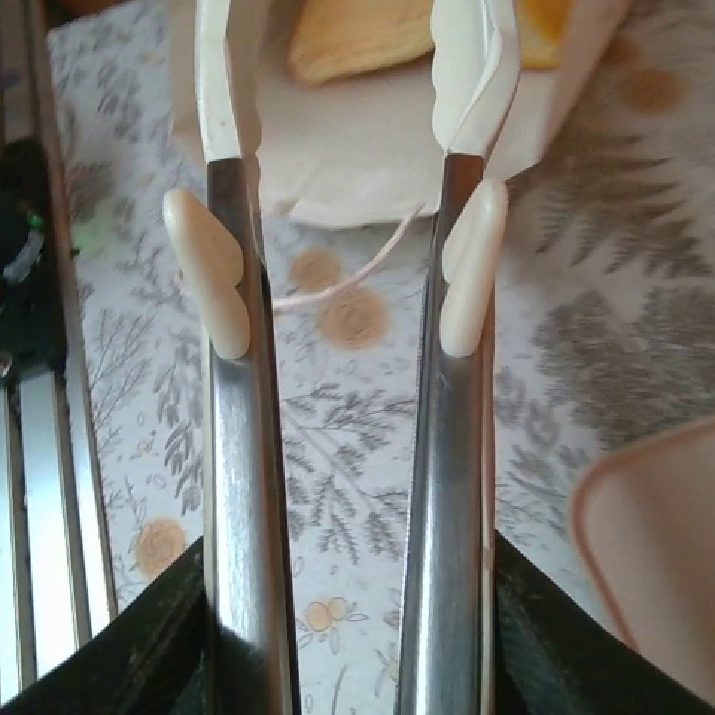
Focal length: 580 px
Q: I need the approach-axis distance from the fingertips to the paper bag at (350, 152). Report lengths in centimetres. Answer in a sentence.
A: The paper bag at (350, 152) lies ahead of the gripper tips, along the gripper axis, by 26.8 centimetres.
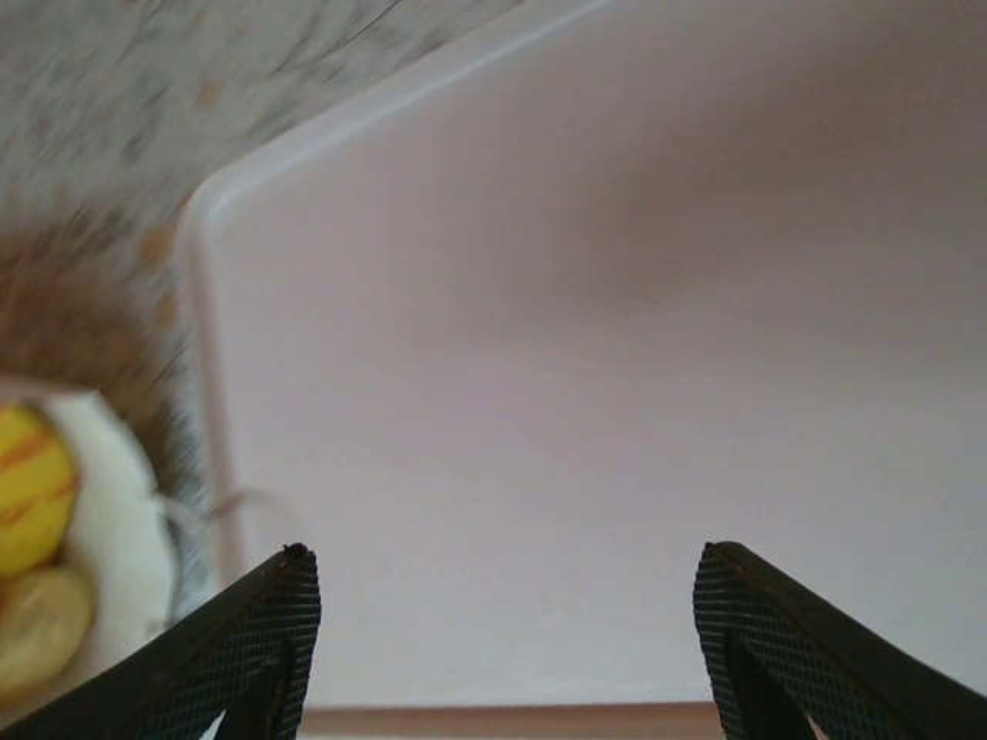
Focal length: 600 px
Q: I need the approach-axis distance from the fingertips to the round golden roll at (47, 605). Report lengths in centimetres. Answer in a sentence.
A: The round golden roll at (47, 605) lies ahead of the gripper tips, along the gripper axis, by 16.7 centimetres.
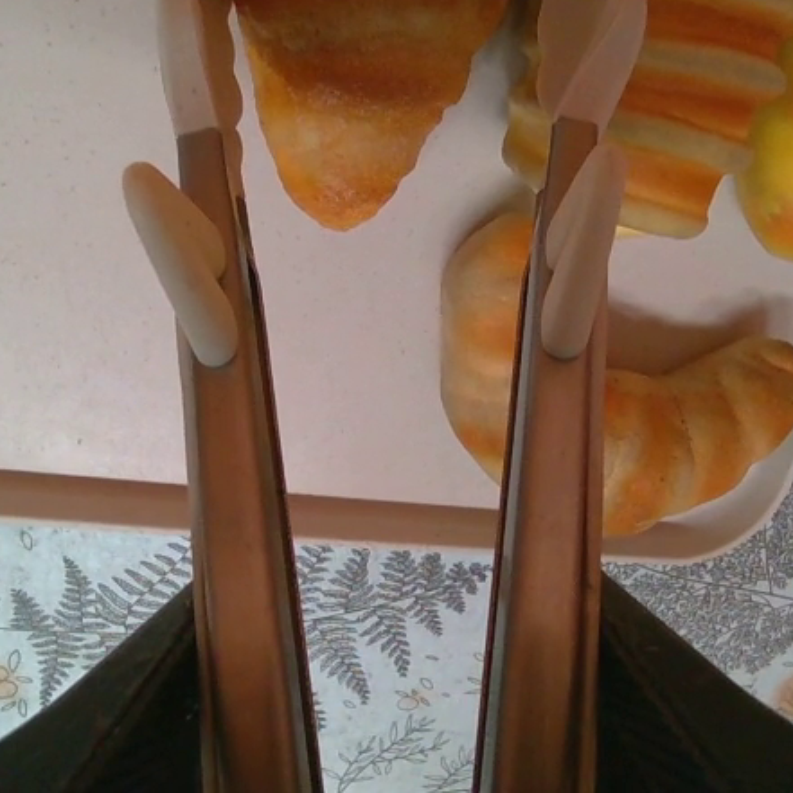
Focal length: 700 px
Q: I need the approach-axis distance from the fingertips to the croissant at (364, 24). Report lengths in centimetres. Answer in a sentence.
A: The croissant at (364, 24) lies ahead of the gripper tips, along the gripper axis, by 7.8 centimetres.
